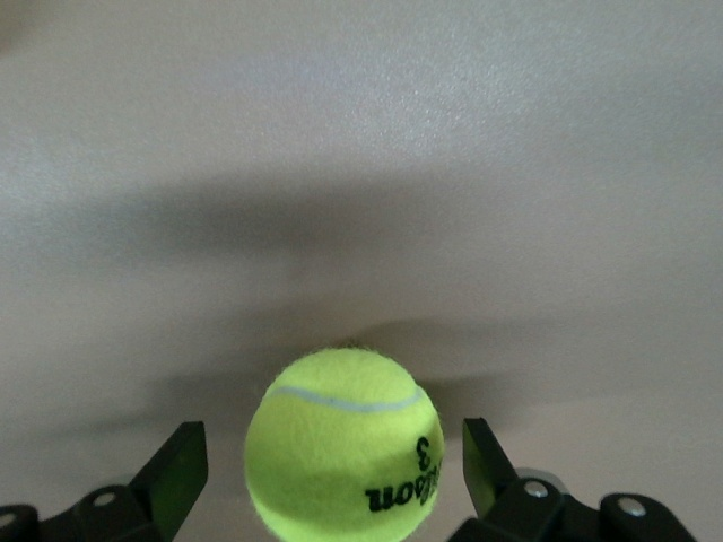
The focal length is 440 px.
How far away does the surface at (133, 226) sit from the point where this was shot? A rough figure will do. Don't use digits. Sixteen centimetres
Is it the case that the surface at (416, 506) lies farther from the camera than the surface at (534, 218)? No
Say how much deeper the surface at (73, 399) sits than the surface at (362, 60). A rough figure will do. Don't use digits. Three centimetres
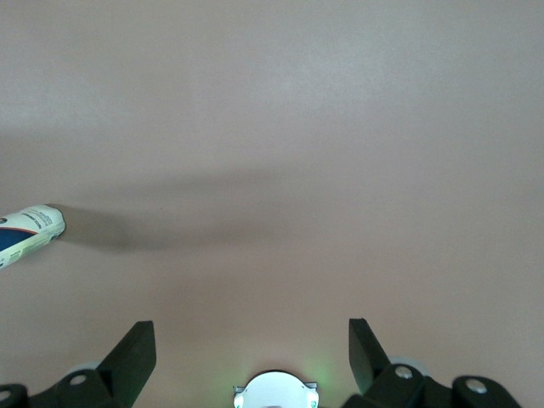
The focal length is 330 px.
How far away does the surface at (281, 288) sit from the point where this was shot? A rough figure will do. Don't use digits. Sixty-seven centimetres
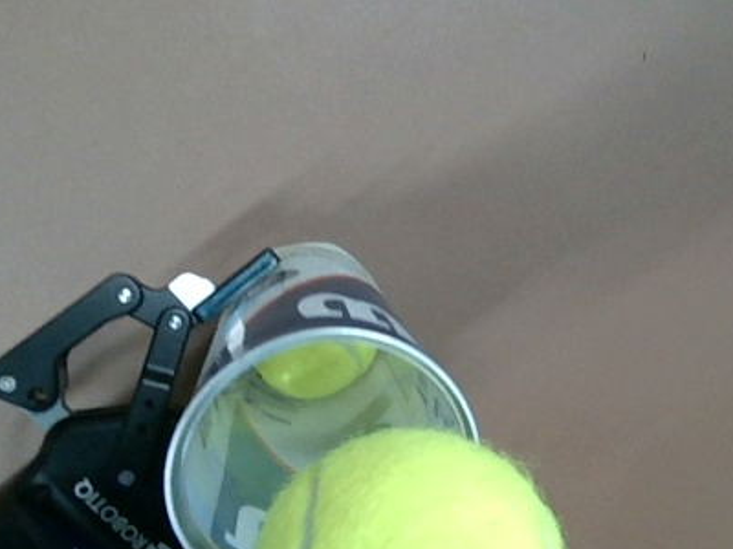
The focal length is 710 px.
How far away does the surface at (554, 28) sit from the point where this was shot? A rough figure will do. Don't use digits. Thirty-seven centimetres
